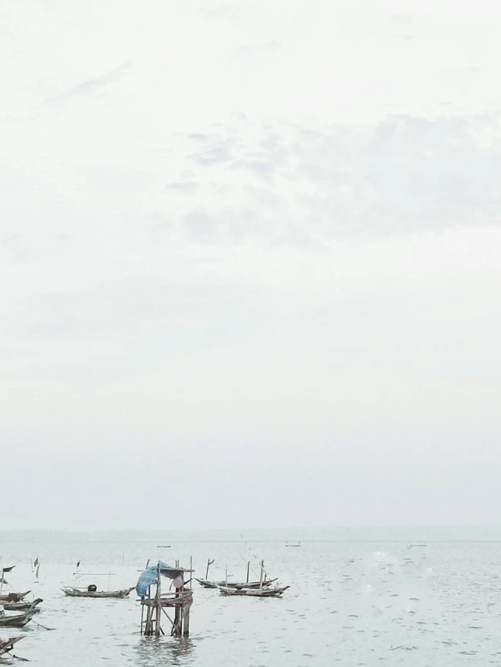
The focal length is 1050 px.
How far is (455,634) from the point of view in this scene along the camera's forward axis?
2687 inches

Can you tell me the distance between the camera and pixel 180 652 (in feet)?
193

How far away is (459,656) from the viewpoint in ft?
185

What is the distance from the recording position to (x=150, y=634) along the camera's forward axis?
64.5 m
